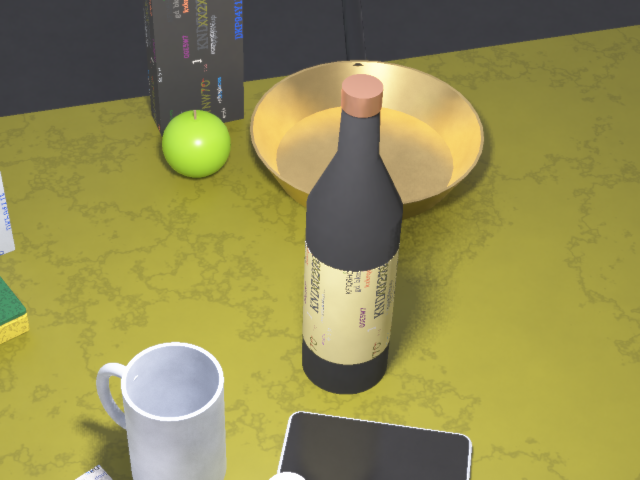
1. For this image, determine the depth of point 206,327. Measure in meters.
1.121
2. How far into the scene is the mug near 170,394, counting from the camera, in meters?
0.999
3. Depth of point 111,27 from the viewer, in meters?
2.830
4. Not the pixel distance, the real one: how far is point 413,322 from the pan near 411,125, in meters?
0.287
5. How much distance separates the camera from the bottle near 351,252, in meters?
0.952
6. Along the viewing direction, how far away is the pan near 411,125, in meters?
1.340
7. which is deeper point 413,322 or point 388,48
point 388,48
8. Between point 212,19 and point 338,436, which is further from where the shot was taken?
point 212,19
